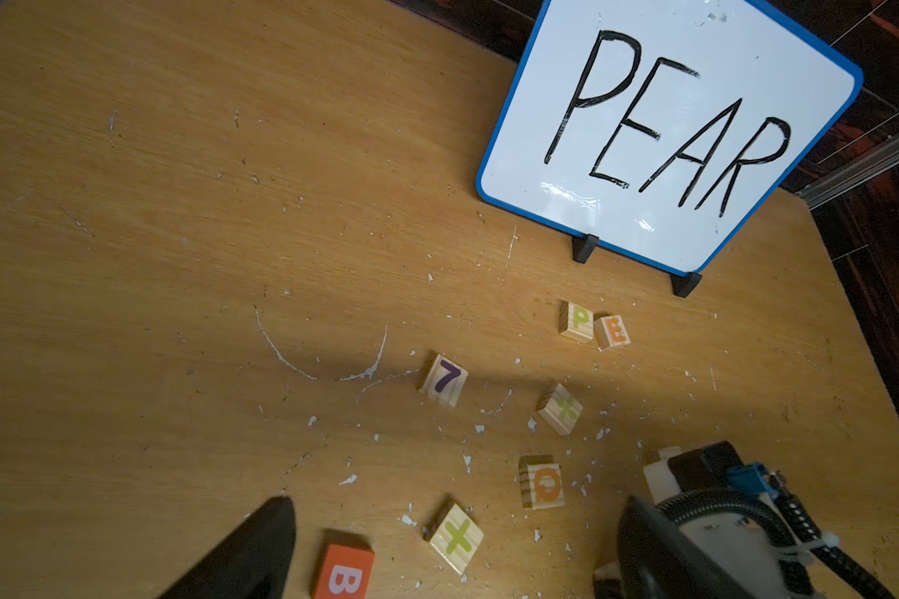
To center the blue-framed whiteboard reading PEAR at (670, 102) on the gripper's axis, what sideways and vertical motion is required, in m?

0.207 metres to the right, 0.105 metres up.

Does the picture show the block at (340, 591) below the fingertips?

Yes.

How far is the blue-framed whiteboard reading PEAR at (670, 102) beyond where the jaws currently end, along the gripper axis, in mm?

302 millimetres.

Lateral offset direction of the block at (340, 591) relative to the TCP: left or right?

Left.

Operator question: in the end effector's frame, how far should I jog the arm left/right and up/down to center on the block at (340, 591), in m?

0.061 metres to the left, 0.142 metres down.

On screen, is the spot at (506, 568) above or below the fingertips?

Below.

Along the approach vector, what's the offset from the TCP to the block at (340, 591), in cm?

5.3 centimetres.

